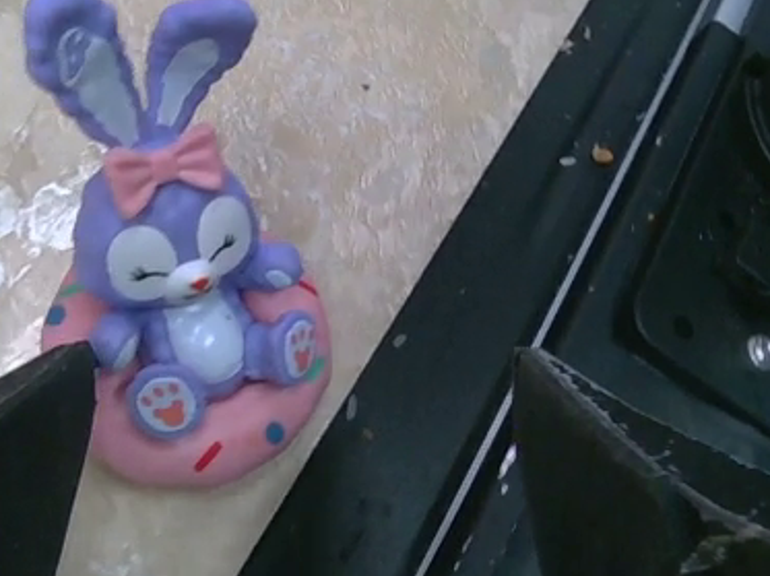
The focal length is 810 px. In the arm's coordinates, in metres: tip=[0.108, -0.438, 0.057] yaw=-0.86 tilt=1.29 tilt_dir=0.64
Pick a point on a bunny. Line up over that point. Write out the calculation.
Bunny: at (170, 250)
Spot straight below the gripper: (279, 399)
Offset right in the image ≈ -0.026 m
Offset up in the image ≈ 0.019 m
Image right, in the arm's axes = (cos(yaw), sin(yaw)) = (cos(-0.86), sin(-0.86)) = (0.652, -0.758)
Image up, in the arm's axes = (-sin(yaw), cos(yaw)) = (0.758, 0.652)
Move = offset right × image right + offset up × image up = -0.026 × (0.652, -0.758) + 0.019 × (0.758, 0.652) = (-0.003, 0.032) m
Goal = tip + move = (0.108, -0.438) + (-0.003, 0.032) = (0.105, -0.406) m
Length of the move = √((-0.003)² + 0.032²) = 0.032 m
Lined up to begin with (within 0.02 m)? 0.032 ≥ 0.02, so no
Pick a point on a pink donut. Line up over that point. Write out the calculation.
Pink donut: at (257, 422)
Spot straight below the gripper: (279, 399)
Offset right in the image ≈ -0.004 m
Offset up in the image ≈ -0.005 m
Image right, in the arm's axes = (cos(yaw), sin(yaw)) = (cos(-0.86), sin(-0.86)) = (0.652, -0.758)
Image up, in the arm's axes = (-sin(yaw), cos(yaw)) = (0.758, 0.652)
Move = offset right × image right + offset up × image up = -0.004 × (0.652, -0.758) + (-0.005) × (0.758, 0.652) = (-0.006, 0.000) m
Goal = tip + move = (0.108, -0.438) + (-0.006, 0.000) = (0.102, -0.438) m
Length of the move = √((-0.006)² + 0.000²) = 0.006 m
Lined up to begin with (within 0.02 m)? 0.006 < 0.02, so yes
